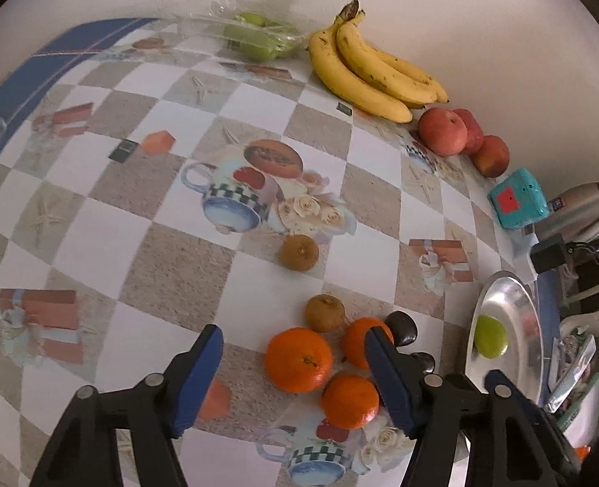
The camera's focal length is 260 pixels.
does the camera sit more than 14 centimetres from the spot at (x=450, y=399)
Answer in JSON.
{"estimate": false}
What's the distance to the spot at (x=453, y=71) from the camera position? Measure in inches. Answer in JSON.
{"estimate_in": 12}
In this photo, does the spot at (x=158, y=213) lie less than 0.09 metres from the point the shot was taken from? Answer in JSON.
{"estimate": false}
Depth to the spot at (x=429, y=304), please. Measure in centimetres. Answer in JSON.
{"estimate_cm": 21}
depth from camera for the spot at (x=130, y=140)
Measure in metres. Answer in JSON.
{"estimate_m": 0.18}
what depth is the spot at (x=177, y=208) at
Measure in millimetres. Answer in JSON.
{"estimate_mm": 172}
